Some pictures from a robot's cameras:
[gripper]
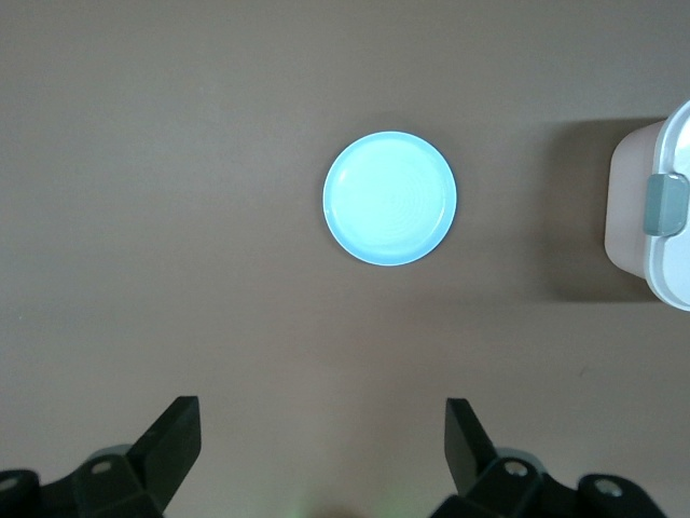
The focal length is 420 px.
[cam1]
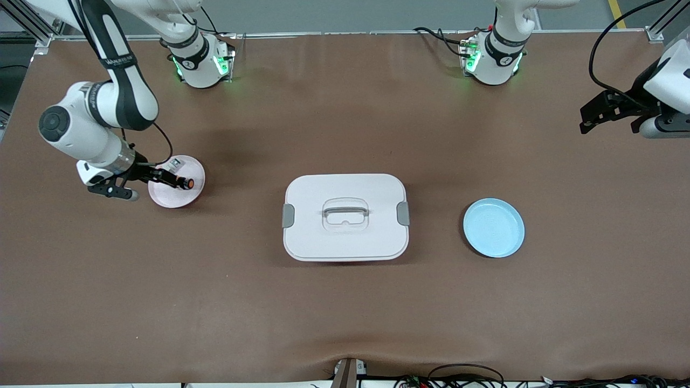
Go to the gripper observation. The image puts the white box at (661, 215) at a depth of 0.436 meters.
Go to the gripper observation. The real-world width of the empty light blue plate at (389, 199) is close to 0.185 meters.
